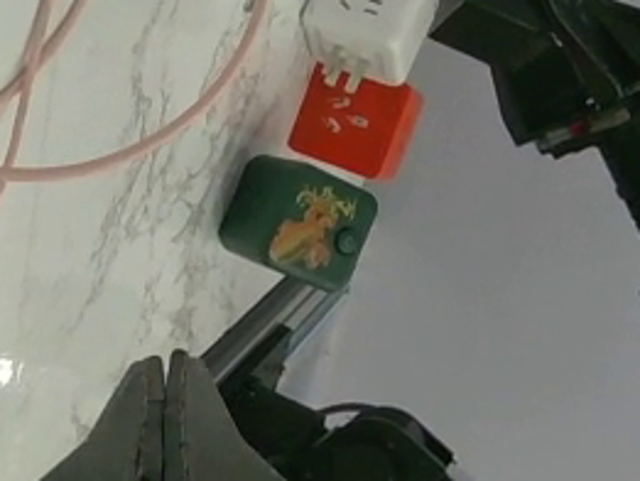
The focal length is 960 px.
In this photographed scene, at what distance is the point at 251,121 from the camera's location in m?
0.512

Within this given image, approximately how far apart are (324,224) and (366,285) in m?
0.470

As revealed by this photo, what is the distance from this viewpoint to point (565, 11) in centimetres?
55.3

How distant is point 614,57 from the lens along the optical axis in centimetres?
55.6

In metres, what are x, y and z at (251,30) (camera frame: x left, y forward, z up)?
(0.031, 0.432, 0.094)

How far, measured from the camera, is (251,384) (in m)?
0.673

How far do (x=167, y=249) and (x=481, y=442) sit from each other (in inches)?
23.62

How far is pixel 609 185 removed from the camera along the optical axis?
0.847 metres

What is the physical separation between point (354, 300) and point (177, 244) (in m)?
0.511

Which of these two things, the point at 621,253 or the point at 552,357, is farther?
the point at 552,357

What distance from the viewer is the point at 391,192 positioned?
36.13 inches

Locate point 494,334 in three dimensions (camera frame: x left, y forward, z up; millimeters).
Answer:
(-160, 937, -89)

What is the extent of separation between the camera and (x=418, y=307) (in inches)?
37.60

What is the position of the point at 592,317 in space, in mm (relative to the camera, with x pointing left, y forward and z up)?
(-238, 897, -69)

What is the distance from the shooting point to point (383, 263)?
0.949 metres

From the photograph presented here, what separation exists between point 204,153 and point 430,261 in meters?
0.494

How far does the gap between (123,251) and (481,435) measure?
2.109ft

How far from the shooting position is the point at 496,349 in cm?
94.2

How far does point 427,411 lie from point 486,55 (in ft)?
1.594
